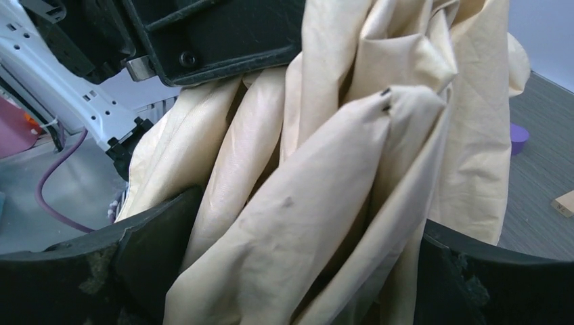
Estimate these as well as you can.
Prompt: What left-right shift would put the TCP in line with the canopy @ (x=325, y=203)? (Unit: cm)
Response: 1.2 centimeters to the right

